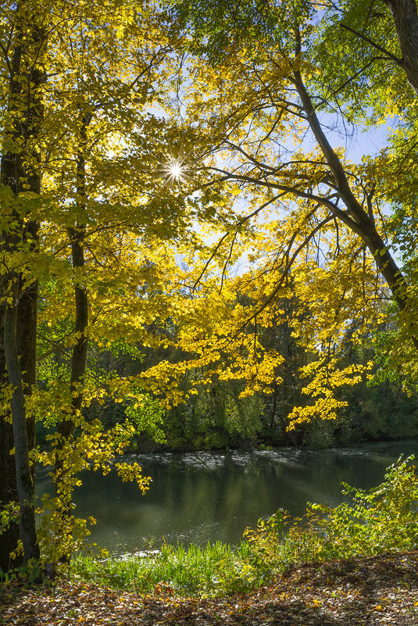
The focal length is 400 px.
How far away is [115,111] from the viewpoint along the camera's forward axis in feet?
14.2

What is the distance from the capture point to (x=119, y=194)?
5.13 m

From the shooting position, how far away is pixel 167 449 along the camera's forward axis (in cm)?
2338

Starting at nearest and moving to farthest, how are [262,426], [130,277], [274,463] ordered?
1. [130,277]
2. [274,463]
3. [262,426]

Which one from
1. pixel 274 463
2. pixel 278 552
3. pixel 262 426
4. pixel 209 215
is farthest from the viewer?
pixel 262 426

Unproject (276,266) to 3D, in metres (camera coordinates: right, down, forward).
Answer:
(1.28, -0.88, 7.59)

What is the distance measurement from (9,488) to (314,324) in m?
5.28

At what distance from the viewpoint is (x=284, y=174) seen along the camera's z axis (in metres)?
6.68

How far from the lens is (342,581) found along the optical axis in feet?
14.9

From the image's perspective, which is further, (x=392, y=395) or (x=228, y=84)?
(x=392, y=395)

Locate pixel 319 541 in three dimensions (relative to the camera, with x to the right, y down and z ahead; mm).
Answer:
(1656, 3417, 6039)

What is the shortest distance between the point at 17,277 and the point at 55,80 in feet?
10.7

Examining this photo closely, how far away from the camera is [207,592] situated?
5.29 meters

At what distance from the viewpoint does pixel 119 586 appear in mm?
5387

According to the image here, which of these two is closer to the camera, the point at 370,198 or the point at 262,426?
the point at 370,198

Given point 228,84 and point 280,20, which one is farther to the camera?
point 228,84

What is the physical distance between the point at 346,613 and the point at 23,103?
6.55 m

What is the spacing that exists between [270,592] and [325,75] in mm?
7501

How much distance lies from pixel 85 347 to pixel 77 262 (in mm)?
1373

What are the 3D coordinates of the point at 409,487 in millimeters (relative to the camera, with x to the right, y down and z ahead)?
(3141, 2725, 6328)

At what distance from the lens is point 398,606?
3.56 meters

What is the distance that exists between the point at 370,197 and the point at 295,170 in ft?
4.39

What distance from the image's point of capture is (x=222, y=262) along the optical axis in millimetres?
7020
